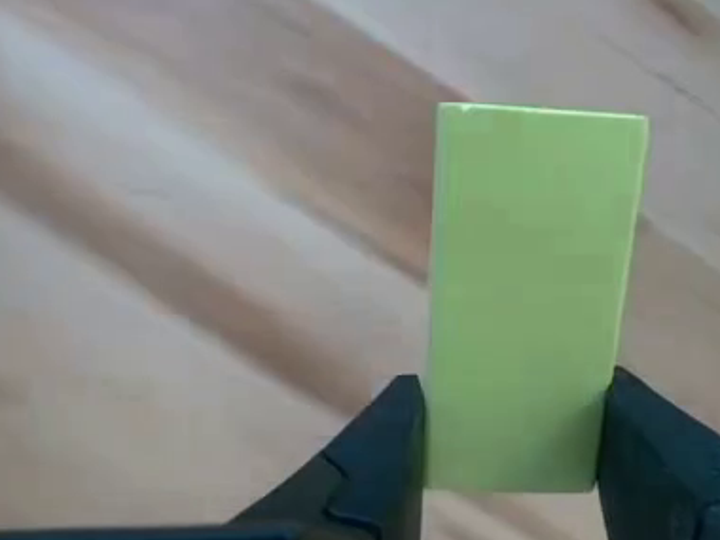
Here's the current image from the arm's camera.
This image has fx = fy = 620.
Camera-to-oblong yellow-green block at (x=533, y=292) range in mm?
87 mm
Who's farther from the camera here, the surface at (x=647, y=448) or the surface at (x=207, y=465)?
The surface at (x=207, y=465)
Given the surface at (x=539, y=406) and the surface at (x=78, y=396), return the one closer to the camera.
The surface at (x=539, y=406)
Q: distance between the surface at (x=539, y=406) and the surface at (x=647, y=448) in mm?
20 mm
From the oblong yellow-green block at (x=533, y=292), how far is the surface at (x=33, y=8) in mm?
145 mm
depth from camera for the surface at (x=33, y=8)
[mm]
163 mm
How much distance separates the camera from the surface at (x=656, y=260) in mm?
138 mm
